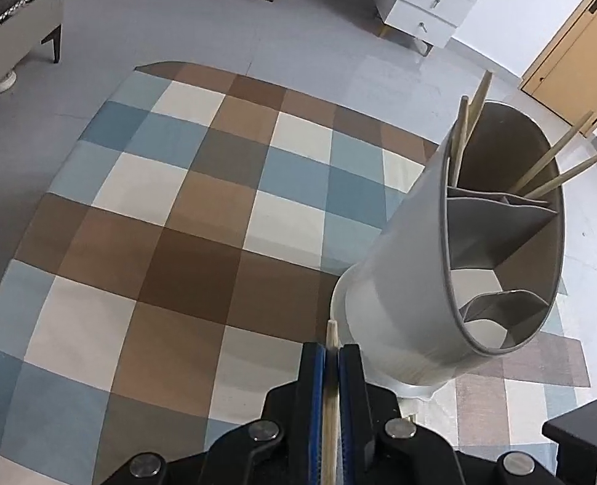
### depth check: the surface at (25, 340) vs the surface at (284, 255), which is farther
Farther: the surface at (284, 255)

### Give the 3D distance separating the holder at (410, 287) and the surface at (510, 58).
It's about 2.614 m.

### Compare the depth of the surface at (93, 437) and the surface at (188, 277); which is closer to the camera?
Going with the surface at (93, 437).

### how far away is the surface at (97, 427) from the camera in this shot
That's 0.180 m.

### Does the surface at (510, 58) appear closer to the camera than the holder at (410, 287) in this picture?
No.

